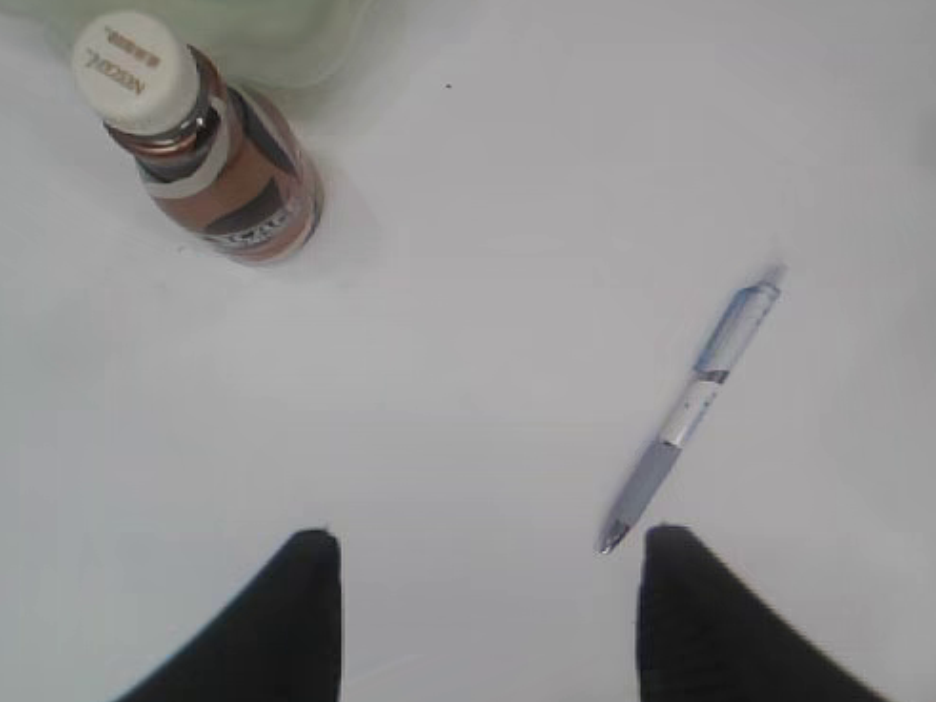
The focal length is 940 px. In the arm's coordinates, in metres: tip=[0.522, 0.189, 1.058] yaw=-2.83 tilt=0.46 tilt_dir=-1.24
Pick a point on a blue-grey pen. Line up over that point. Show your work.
Blue-grey pen: pixel (752, 302)
Spot straight below the gripper: (487, 482)
Error right in the image ≈ 0.115 m
Error up in the image ≈ 0.080 m
Image right, in the arm's axes = (cos(yaw), sin(yaw)) = (cos(-2.83), sin(-2.83)) = (-0.952, -0.307)
Image up, in the arm's axes = (-sin(yaw), cos(yaw)) = (0.307, -0.952)
Move = error right · image right + error up · image up = 0.115 · (-0.952, -0.307) + 0.080 · (0.307, -0.952) = (-0.085, -0.111) m
New position = tip + move = (0.522, 0.189) + (-0.085, -0.111) = (0.437, 0.078) m
Length of the move = √((-0.085)² + (-0.111)²) = 0.140 m
Lined up already (within 0.02 m)? 0.140 ≥ 0.02, so no
